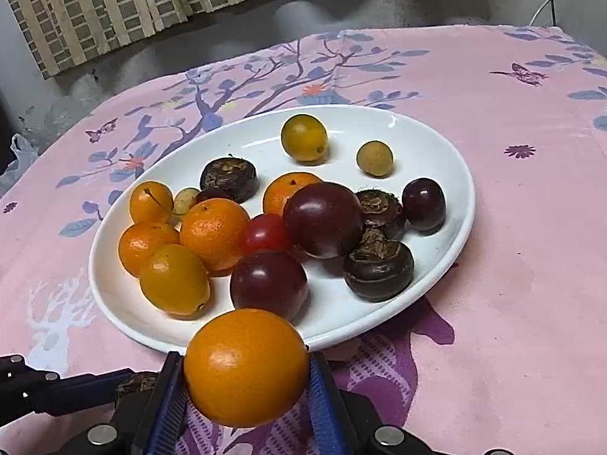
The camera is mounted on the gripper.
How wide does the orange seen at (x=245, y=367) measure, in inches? 1.5
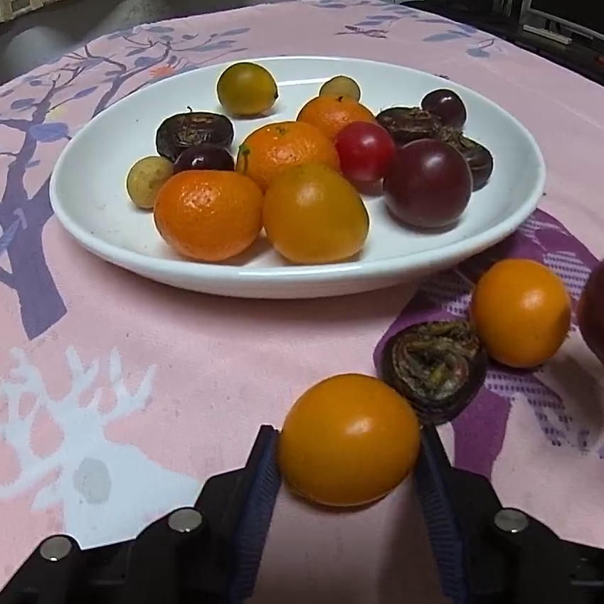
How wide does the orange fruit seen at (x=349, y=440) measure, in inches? 1.4
